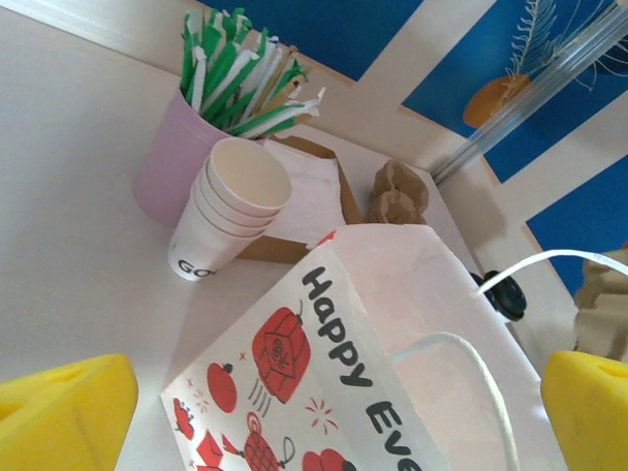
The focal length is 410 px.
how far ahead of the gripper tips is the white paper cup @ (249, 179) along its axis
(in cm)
Close to 28.6 cm.
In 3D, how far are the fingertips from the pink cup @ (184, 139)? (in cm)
About 36.5 cm.
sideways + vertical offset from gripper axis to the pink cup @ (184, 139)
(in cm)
The in-plane displacement from the gripper axis to the pink cup @ (184, 139) amounts to 15.1 cm to the left and 2.9 cm down.
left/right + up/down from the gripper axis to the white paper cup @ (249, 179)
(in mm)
Move 79 mm to the left and 55 mm down.
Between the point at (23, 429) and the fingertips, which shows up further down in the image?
The point at (23, 429) is further down in the image.
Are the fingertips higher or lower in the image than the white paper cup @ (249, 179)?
In the image, the fingertips appear lower than the white paper cup @ (249, 179).
